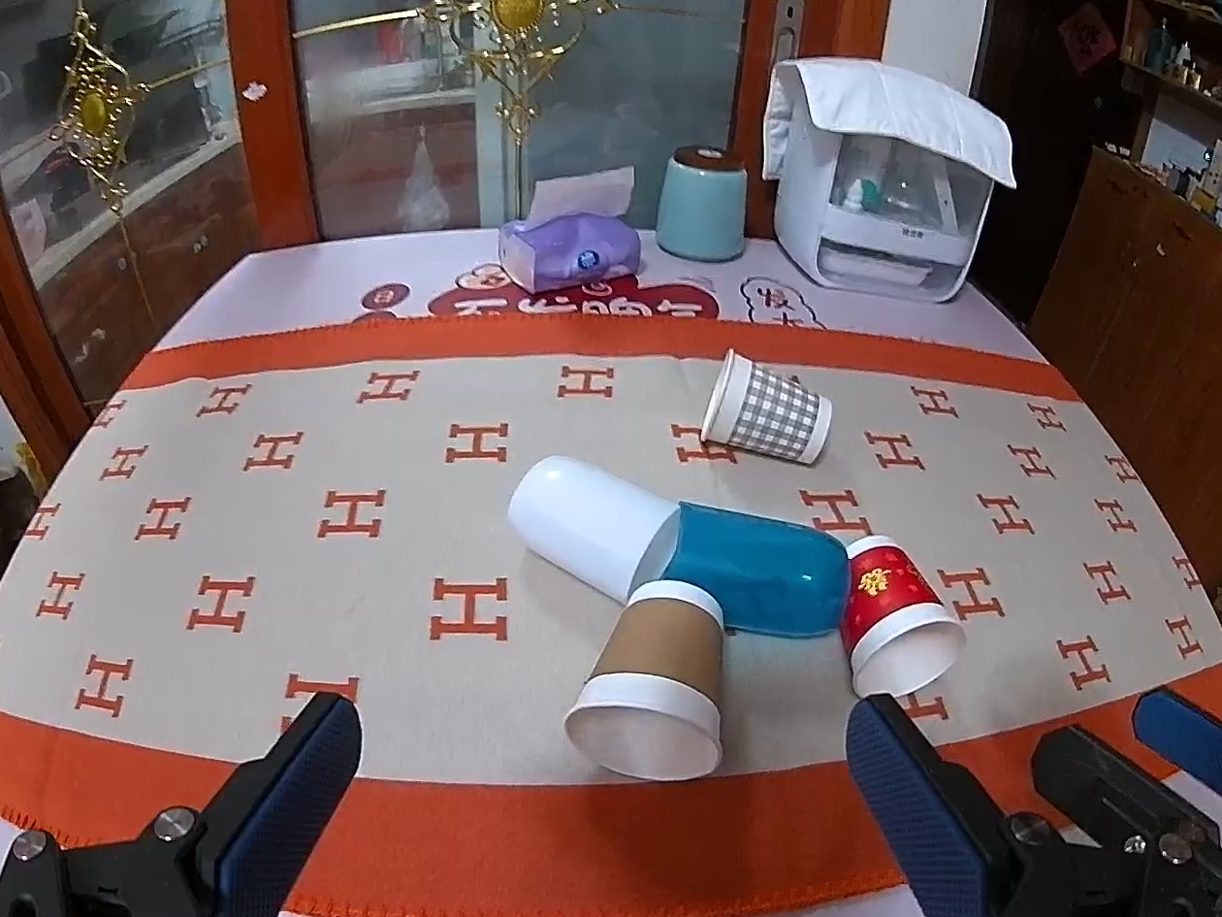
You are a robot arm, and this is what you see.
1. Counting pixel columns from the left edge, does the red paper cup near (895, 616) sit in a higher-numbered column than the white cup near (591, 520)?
yes
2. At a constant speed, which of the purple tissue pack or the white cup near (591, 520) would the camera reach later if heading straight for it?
the purple tissue pack
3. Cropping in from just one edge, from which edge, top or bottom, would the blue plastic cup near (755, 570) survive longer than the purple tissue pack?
top
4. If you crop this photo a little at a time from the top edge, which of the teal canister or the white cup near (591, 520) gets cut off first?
the teal canister
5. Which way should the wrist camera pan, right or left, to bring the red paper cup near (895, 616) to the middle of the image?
right
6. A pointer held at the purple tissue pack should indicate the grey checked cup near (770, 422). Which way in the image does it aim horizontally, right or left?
right
